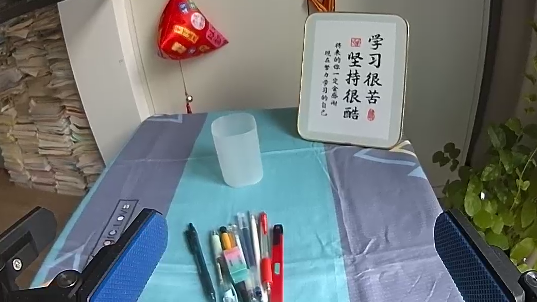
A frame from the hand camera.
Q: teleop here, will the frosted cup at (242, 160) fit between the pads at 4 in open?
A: yep
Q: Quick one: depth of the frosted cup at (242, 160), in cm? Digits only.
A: 47
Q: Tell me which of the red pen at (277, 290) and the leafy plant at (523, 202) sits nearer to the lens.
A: red pen
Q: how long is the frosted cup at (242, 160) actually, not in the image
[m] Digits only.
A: 0.12
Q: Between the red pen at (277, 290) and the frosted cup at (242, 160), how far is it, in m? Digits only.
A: 0.21
